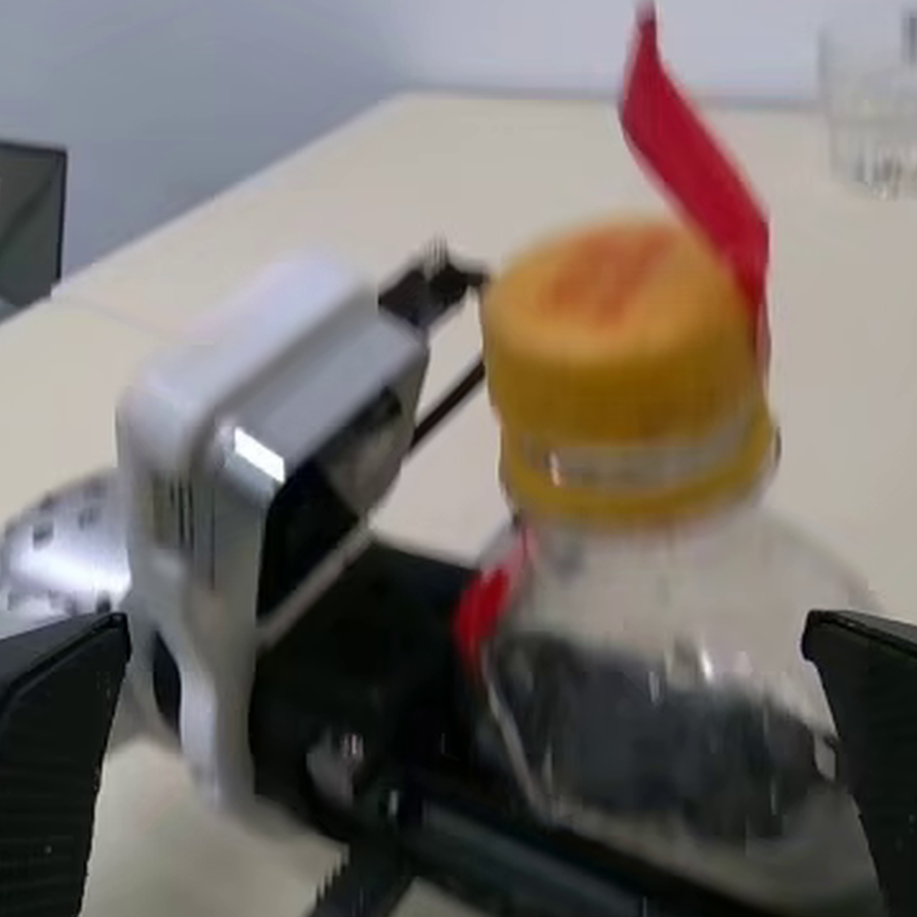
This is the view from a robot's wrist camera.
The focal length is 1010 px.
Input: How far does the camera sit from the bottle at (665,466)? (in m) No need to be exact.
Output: 0.11 m.
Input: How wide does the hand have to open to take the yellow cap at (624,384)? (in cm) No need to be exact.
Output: Approximately 3 cm.
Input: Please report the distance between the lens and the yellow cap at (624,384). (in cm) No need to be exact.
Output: That's 11 cm.
